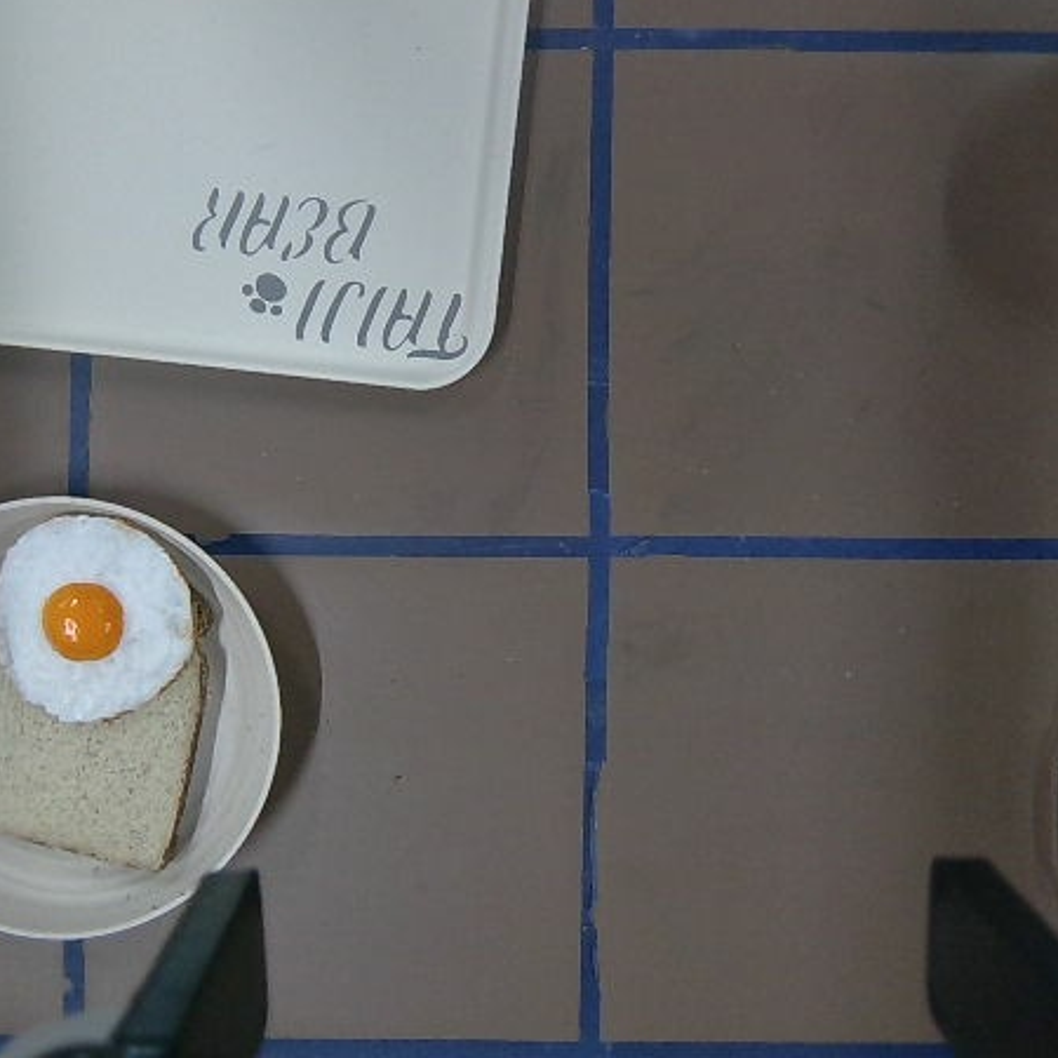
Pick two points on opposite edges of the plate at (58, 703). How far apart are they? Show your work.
Physical size ≈ 19.9 cm
Endpoints: (58, 497), (58, 936)
Apparent size = 936 - 497 = 439 px
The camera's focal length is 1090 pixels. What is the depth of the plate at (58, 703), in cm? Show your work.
Distance = focal length × physical size / apparent size = 1090 × 19.9 / 439 = 49.4 cm
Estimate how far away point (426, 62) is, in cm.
51.2
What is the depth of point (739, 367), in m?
0.515
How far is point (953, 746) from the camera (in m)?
0.516
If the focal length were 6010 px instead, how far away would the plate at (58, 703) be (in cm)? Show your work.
Distance = focal length × physical size / apparent size = 6010 × 19.9 / 439 = 272.4 cm
